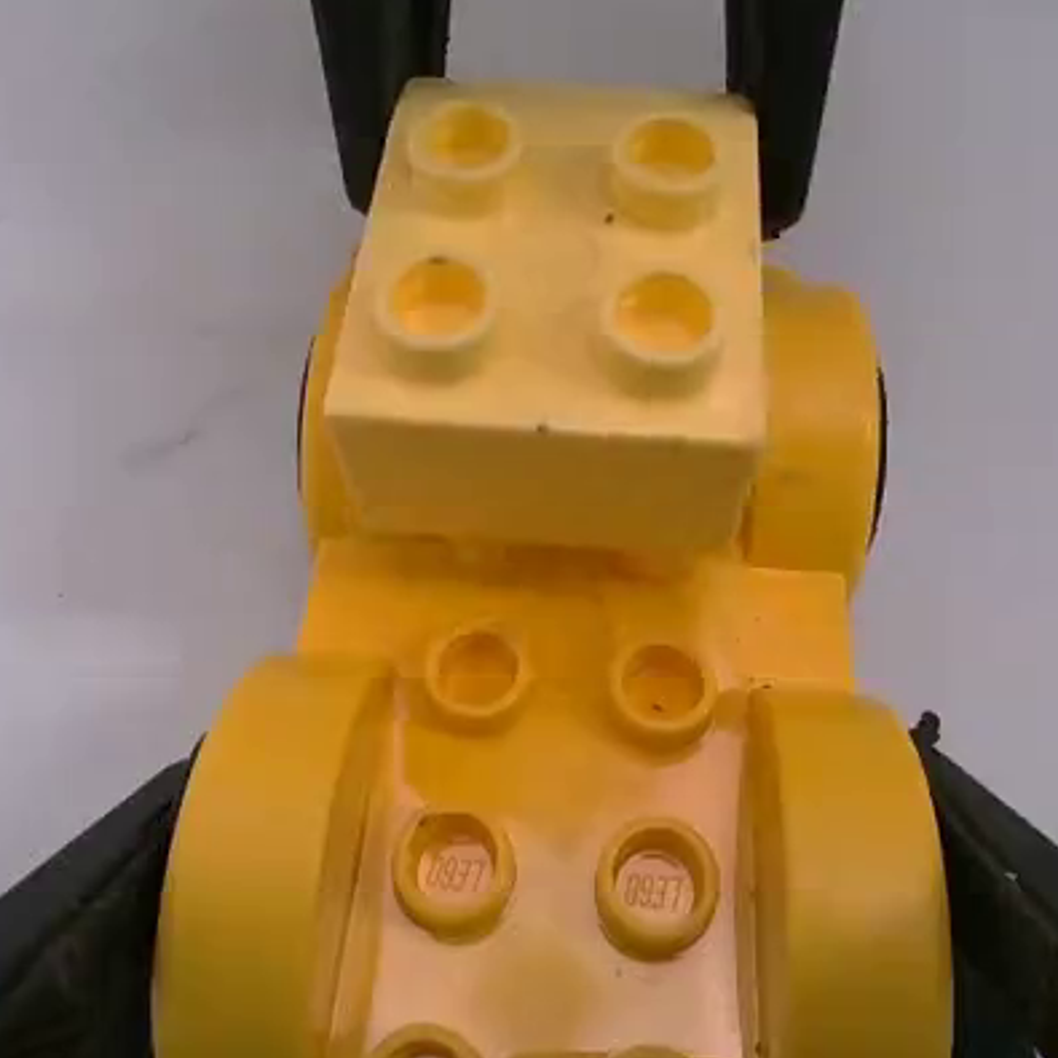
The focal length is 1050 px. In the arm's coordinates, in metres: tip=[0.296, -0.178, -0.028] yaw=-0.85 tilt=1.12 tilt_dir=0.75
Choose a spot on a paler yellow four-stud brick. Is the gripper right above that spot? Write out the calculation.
Paler yellow four-stud brick: at (550, 486)
Spot straight below the gripper: (550, 810)
Offset right in the picture ~ 0.002 m
Offset up in the picture ~ 0.016 m
Picture right, in the arm's axes = (cos(yaw), sin(yaw)) = (cos(-0.85), sin(-0.85)) = (0.660, -0.751)
Picture up, in the arm's axes = (-sin(yaw), cos(yaw)) = (0.751, 0.660)
Move = offset right * picture right + offset up * picture up = 0.002 * (0.660, -0.751) + 0.016 * (0.751, 0.660) = (0.013, 0.009) m
New position = tip + move = (0.296, -0.178) + (0.013, 0.009) = (0.309, -0.169) m
Length of the move = sqrt(0.013**2 + 0.009**2) = 0.016 m
Lined up (within 0.02 m)? 0.016 < 0.02, so yes
